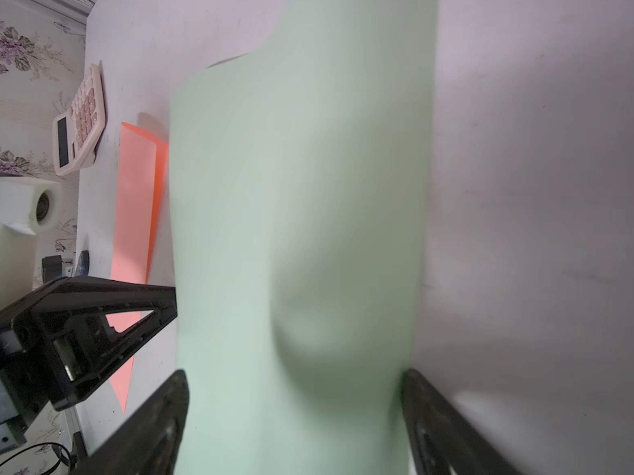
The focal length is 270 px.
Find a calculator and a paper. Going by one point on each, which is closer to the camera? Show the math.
Calculator: pixel (78, 125), depth ~ 42.9 cm
Paper: pixel (143, 161), depth ~ 26.8 cm
Compare the depths: 26.8 < 42.9
Closer: paper
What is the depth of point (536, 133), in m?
0.071
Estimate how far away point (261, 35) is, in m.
0.134
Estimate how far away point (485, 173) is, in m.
0.079
